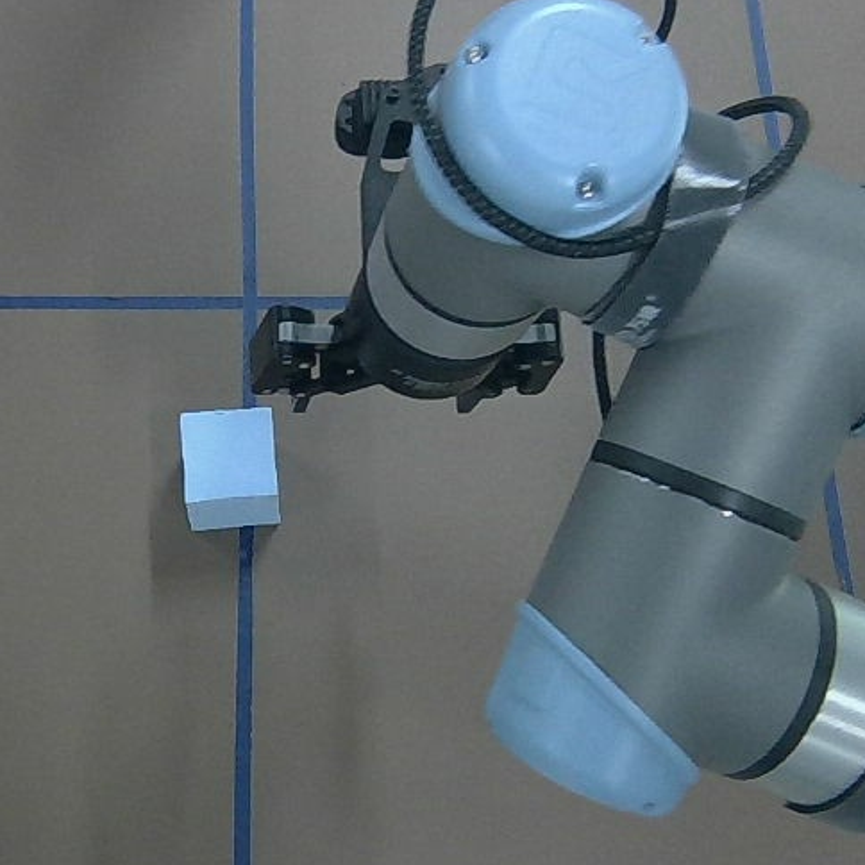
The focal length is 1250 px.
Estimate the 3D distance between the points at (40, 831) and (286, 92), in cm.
57.1
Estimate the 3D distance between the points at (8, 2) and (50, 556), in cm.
45.7
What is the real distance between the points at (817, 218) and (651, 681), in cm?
15.6
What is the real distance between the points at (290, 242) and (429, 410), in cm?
16.8
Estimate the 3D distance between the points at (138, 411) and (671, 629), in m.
0.519
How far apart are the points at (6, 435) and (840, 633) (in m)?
0.588
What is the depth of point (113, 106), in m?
0.960
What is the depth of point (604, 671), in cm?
40.5
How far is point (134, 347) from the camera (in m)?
0.887
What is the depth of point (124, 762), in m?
0.785
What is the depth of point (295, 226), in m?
0.926
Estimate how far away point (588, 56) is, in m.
0.379
